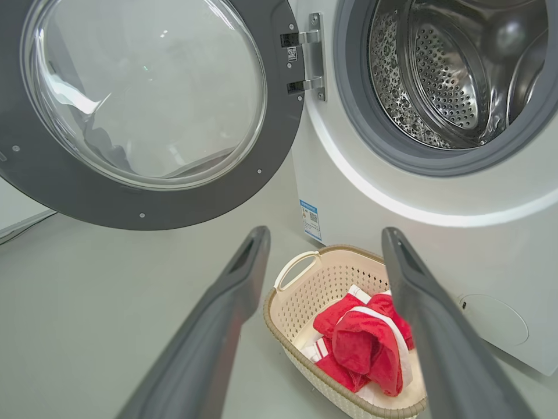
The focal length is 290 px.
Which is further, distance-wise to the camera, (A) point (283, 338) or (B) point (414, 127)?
(B) point (414, 127)

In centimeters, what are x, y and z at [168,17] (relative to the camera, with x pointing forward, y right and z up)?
(34.4, -12.9, 22.5)

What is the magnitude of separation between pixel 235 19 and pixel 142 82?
0.143 m

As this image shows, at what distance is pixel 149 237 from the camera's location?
898mm

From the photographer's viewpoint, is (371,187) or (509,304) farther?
(371,187)

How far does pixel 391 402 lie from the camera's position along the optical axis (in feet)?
1.330

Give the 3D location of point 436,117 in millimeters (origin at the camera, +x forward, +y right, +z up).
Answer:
(700, 409, 241)

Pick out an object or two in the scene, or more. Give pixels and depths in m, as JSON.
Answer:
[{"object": "red clothes", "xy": [364, 346], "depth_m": 0.394}, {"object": "washing machine door", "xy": [116, 198], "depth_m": 0.430}, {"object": "cream basket", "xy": [303, 291], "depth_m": 0.528}]

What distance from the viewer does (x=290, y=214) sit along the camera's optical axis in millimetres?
891

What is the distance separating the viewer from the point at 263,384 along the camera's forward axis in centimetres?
49.4

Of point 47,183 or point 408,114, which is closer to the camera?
point 47,183

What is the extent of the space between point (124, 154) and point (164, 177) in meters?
0.059

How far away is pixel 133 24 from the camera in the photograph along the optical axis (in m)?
0.335

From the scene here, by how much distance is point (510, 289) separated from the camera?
0.369 metres

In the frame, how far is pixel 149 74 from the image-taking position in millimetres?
362

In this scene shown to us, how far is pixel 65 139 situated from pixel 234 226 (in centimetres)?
55.1

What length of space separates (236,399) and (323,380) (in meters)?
0.203

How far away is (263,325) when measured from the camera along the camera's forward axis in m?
0.589
